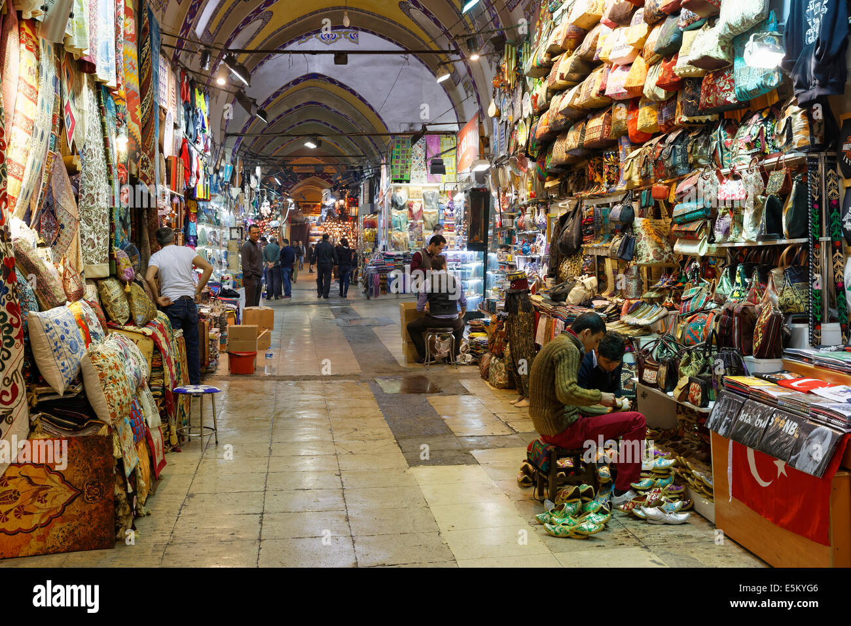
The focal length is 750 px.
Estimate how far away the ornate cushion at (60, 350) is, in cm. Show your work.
Opposite edges: (40, 312), (61, 395)
Real span: about 37.4 cm
Apparent span = sqrt((61 - 40)^2 + (395 - 312)^2) = 86 px
Distance from the camera = focal length * real span / apparent span = 750 * 37.4 / 86 = 326.2 cm
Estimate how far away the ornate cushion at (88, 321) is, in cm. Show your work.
Opposite edges: (78, 301), (96, 342)
Real span: about 23.0 cm
Apparent span = sqrt((96 - 78)^2 + (342 - 301)^2) = 45 px
Distance from the camera = focal length * real span / apparent span = 750 * 23.0 / 45 = 383.3 cm
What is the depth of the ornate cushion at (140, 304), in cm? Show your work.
Opposite edges: (134, 282), (144, 326)
Real span: about 30.7 cm
Apparent span = sqrt((144 - 134)^2 + (326 - 282)^2) = 45 px
Distance from the camera = focal length * real span / apparent span = 750 * 30.7 / 45 = 511.7 cm
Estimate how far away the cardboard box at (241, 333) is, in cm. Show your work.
Opposite edges: (227, 333), (258, 332)
Real span: about 31.6 cm
Apparent span = sqrt((258 - 227)^2 + (333 - 332)^2) = 31 px
Distance from the camera = focal length * real span / apparent span = 750 * 31.6 / 31 = 764.5 cm
